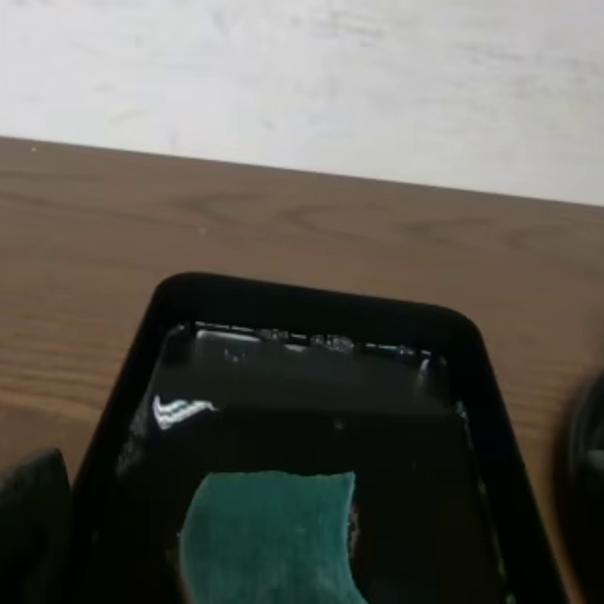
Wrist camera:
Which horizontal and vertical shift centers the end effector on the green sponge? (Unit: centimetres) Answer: 1.8 cm to the left, then 13.9 cm down
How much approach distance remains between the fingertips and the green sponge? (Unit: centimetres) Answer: about 10.9 cm
